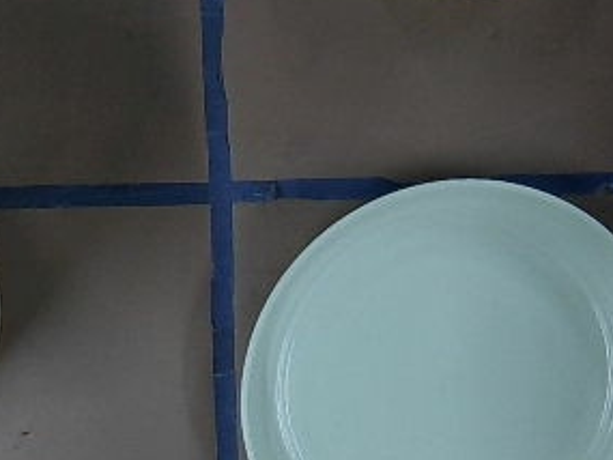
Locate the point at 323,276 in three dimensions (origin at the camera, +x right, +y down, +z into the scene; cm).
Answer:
(0.8, 2.1, 44.7)

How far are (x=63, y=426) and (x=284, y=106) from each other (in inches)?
7.13

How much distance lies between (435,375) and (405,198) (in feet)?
0.286

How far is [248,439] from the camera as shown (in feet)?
1.456

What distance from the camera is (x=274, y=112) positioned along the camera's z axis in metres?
0.453

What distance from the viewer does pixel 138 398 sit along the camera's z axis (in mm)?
463

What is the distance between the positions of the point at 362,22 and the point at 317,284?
0.387 ft

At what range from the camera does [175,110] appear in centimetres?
44.9

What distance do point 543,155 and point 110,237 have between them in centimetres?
20.2

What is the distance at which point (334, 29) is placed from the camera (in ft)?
1.478

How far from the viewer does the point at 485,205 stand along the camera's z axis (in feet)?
1.464

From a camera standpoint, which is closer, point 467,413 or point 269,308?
point 269,308

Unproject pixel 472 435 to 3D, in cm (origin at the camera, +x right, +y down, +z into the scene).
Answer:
(7.9, 9.8, 47.0)

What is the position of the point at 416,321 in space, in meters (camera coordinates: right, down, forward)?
(0.051, 0.043, 0.461)

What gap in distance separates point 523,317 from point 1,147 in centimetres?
25.0

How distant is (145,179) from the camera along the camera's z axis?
45.2 cm

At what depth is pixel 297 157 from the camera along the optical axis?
0.456 metres

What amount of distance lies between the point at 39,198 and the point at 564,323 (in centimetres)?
24.8

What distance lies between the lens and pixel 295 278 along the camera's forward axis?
0.442 m
